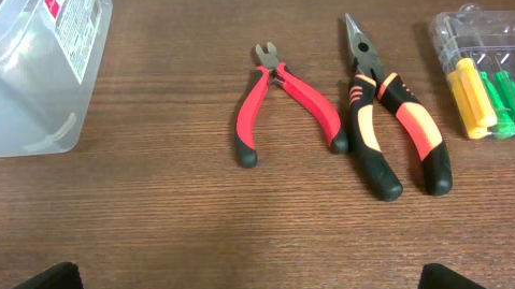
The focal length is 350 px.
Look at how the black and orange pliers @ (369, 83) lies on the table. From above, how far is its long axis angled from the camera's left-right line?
~81°
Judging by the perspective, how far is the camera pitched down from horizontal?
~56°
